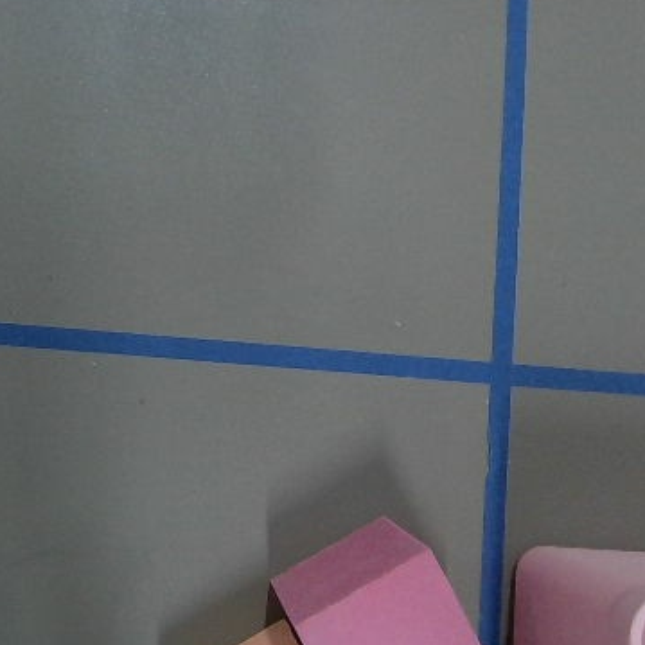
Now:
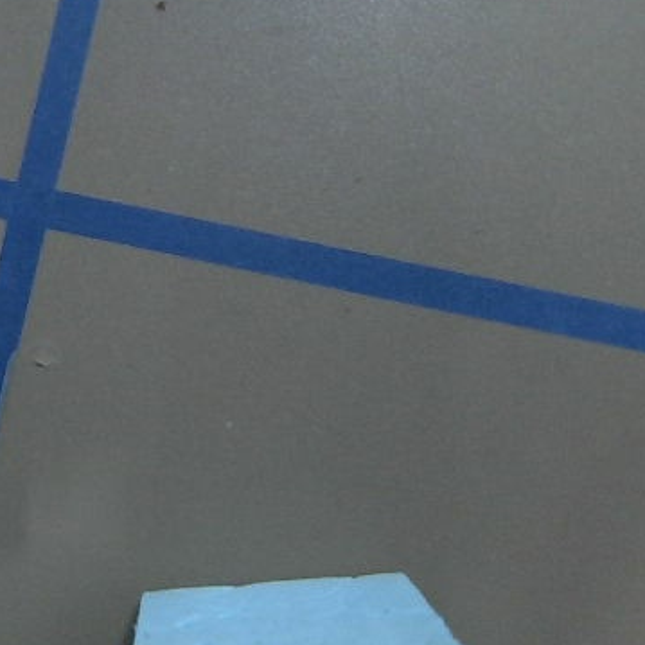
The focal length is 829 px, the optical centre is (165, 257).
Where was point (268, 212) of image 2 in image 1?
out of view
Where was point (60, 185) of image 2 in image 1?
out of view
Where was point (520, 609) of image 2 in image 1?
out of view
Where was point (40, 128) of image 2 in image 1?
out of view
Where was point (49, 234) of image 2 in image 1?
out of view
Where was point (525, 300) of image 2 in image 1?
out of view
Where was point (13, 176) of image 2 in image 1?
out of view
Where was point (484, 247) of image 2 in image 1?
out of view
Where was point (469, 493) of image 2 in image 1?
out of view
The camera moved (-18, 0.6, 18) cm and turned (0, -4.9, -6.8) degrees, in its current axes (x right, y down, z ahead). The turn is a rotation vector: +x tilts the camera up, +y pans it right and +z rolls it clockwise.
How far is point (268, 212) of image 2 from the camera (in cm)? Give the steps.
Same point in image 1: out of view, so can't triangulate
Estimated depth ≈ 20.6 cm
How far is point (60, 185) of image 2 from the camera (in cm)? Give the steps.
Same point in image 1: out of view, so can't triangulate
Estimated depth ≈ 20.7 cm
